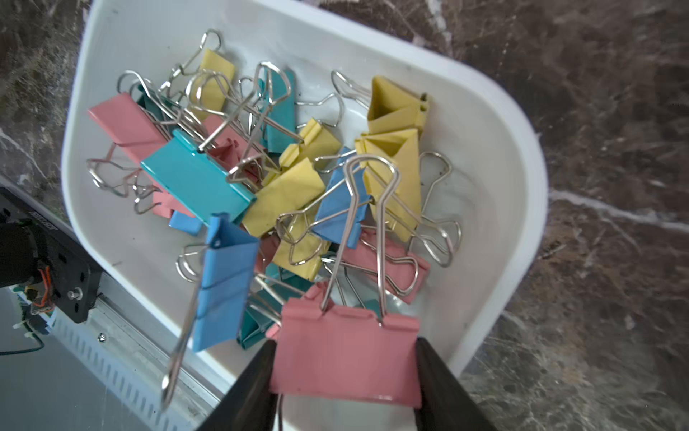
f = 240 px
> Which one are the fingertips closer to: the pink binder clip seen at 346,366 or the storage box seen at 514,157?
pink binder clip
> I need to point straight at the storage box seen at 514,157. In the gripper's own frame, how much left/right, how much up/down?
right by 5.7 cm, then up by 6.8 cm
